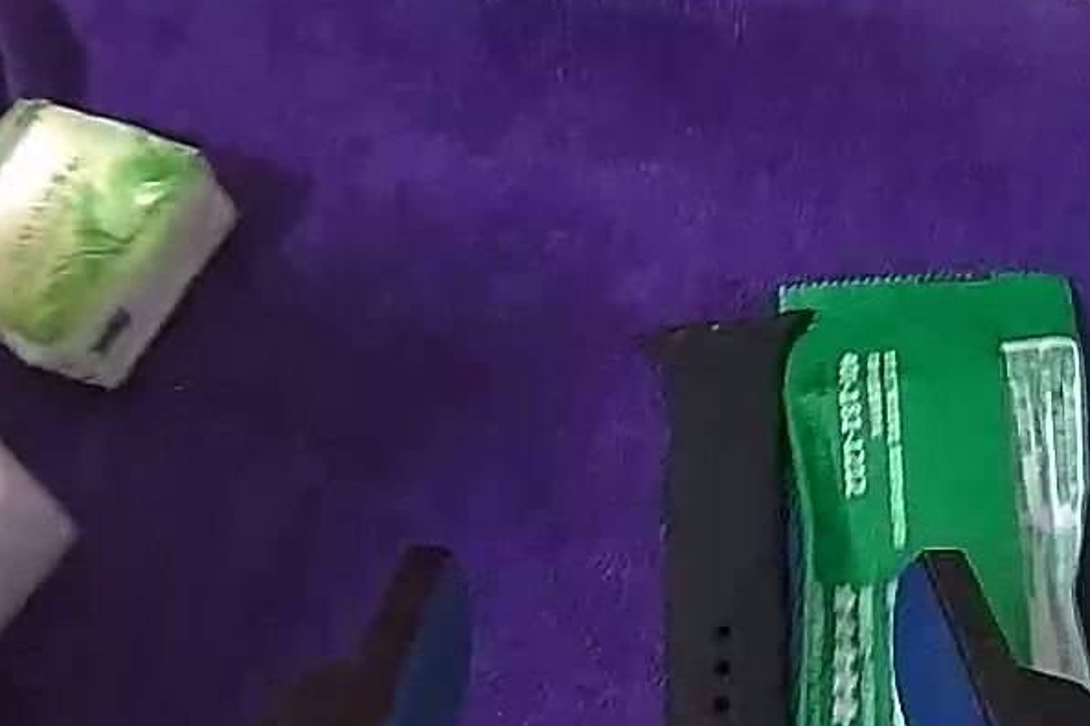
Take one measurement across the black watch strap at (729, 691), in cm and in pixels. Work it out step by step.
True size ~ 2.2 cm
Opposite edges: (662, 690), (793, 692)
Size in the image = sqrt((793 - 662)**2 + (692 - 690)**2) = 131 px
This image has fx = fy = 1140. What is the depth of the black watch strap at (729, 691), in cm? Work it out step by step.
Distance = focal length * true size / size in the image = 1140 * 2.2 / 131 = 19.1 cm
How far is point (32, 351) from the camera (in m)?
0.220
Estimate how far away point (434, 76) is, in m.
0.251
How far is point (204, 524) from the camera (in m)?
0.211
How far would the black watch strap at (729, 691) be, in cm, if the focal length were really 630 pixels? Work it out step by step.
Distance = focal length * true size / size in the image = 630 * 2.2 / 131 = 10.6 cm
